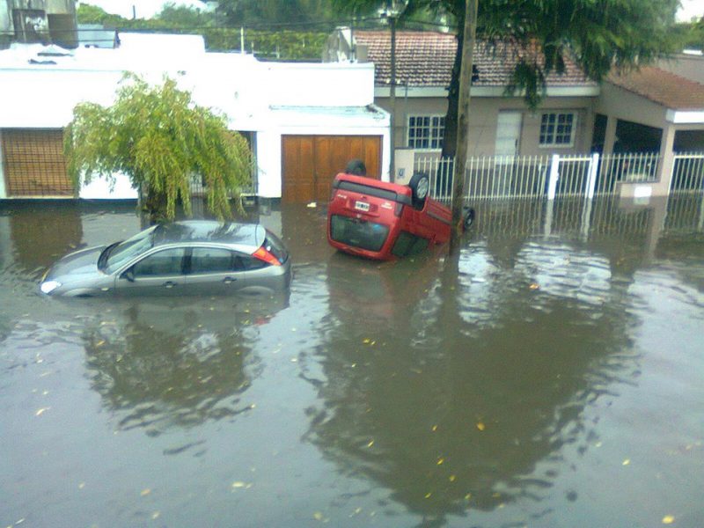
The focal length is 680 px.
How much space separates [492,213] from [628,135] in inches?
356

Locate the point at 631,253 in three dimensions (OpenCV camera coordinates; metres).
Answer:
(5.82, -0.23, 14.23)

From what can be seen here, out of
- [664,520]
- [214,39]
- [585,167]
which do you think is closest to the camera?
[664,520]

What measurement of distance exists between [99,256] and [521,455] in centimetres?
784

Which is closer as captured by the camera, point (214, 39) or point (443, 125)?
point (443, 125)

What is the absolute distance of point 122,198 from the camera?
698 inches

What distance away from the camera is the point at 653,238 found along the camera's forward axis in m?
15.4

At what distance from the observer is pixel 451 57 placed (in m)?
23.5

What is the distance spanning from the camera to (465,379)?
8.74 m

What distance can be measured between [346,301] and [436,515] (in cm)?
552

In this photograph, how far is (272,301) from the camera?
36.6 feet

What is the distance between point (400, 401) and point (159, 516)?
10.3 ft

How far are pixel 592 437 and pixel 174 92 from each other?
28.8ft

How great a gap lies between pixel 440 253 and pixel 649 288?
4.04 metres

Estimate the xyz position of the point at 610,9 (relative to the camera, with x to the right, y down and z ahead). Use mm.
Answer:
(6484, -6396, 17141)

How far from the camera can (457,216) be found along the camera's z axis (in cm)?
1376

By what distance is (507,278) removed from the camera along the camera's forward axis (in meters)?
12.6

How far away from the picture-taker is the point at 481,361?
9.27 m

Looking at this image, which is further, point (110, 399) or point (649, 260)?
point (649, 260)

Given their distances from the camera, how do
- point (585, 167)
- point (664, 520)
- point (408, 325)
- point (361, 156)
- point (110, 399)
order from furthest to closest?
point (585, 167) → point (361, 156) → point (408, 325) → point (110, 399) → point (664, 520)

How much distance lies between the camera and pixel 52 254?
13.6 meters

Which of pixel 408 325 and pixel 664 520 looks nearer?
pixel 664 520

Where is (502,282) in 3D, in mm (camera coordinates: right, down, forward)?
(2720, 327, 12375)
